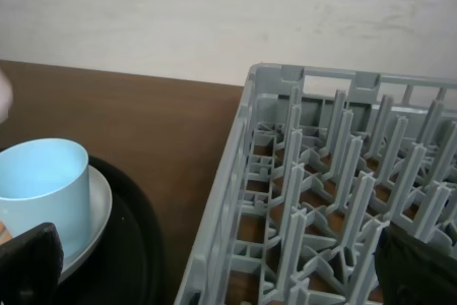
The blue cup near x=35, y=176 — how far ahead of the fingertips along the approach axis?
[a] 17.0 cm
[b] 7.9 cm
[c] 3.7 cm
a
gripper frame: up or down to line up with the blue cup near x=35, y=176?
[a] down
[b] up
a
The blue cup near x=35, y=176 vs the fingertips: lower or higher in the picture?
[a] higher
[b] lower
a
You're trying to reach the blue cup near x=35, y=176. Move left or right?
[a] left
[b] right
a
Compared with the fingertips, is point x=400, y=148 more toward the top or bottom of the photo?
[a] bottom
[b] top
b
